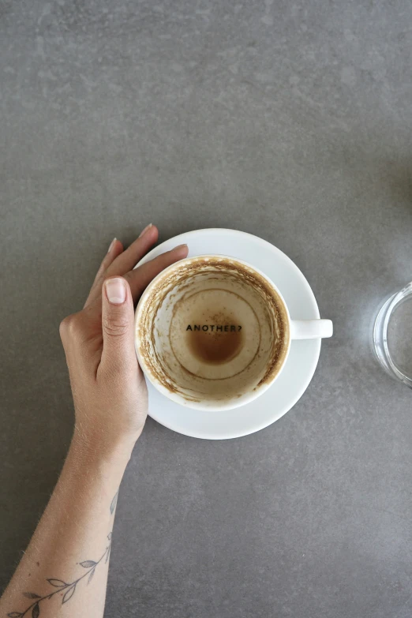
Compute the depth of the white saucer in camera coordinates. 39 cm
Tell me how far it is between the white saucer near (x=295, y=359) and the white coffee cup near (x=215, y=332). 6 cm
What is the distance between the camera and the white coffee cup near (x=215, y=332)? 40 cm
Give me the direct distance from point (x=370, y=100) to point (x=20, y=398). 36 cm
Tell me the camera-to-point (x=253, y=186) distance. 43 cm
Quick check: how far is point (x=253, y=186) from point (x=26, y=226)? 18 cm
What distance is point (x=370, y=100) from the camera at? 43 cm
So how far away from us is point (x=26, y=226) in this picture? 43 cm
